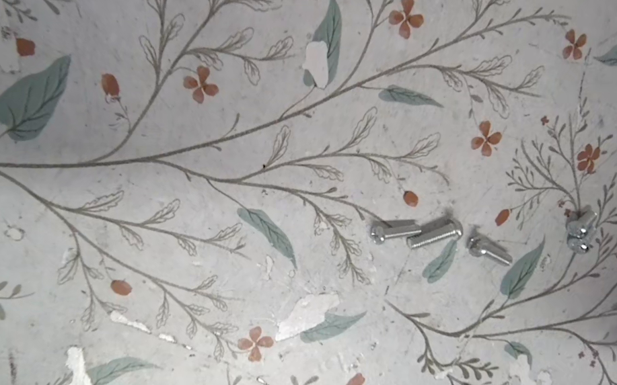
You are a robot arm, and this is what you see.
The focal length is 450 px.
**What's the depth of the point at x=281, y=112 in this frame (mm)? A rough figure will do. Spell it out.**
one hundred eighty-four millimetres

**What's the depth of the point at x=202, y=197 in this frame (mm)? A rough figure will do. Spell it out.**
one hundred seventy-six millimetres

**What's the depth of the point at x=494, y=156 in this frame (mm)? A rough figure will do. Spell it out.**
two hundred twenty millimetres

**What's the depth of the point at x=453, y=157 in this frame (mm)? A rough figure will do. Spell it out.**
two hundred thirteen millimetres

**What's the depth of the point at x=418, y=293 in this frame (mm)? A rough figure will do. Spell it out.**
two hundred fifteen millimetres

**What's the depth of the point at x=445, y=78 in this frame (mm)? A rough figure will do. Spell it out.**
two hundred six millimetres

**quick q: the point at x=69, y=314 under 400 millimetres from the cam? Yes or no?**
yes

